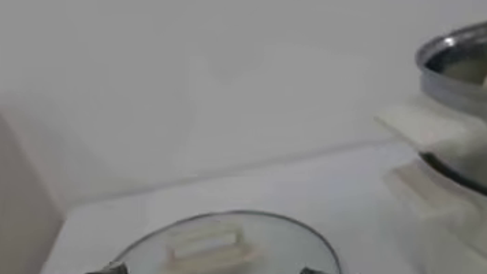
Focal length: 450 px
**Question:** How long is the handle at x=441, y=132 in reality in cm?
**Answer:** 7.5 centimeters

